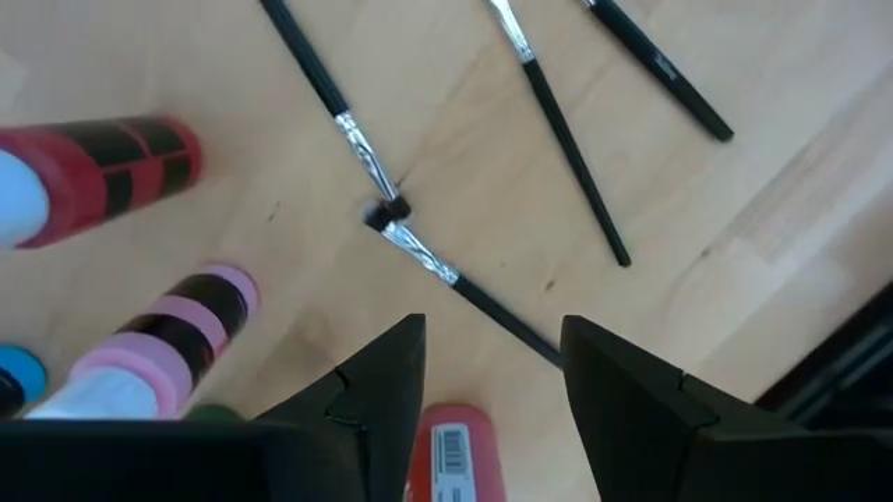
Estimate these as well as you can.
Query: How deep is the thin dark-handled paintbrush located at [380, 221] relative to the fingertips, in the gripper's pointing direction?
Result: approx. 10.4 centimetres
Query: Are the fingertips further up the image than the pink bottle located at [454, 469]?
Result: yes
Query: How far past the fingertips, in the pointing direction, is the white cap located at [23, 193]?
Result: approx. 1.8 centimetres
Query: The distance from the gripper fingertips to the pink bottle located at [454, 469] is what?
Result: approx. 12.7 centimetres
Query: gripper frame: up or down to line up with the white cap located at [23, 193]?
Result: up
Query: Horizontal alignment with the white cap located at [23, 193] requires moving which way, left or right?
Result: left
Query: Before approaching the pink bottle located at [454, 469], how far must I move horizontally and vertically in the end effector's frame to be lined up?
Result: 0.9 centimetres left, then 10.9 centimetres down
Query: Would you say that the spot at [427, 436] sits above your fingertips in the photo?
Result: no
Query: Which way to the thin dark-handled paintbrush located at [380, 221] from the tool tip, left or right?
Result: left
